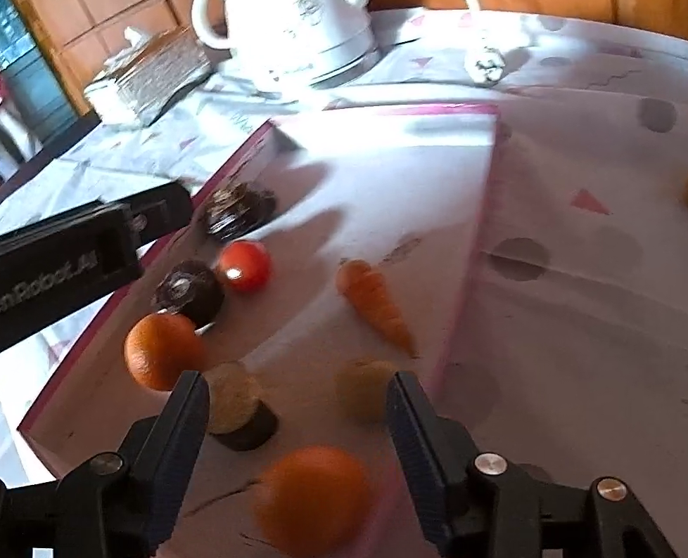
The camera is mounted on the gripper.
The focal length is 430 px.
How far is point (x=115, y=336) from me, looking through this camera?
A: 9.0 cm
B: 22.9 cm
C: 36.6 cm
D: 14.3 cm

B

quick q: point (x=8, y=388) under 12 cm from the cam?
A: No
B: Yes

A

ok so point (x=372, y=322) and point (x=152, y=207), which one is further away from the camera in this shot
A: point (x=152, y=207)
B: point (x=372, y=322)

B

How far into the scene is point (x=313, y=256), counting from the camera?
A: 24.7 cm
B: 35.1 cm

A

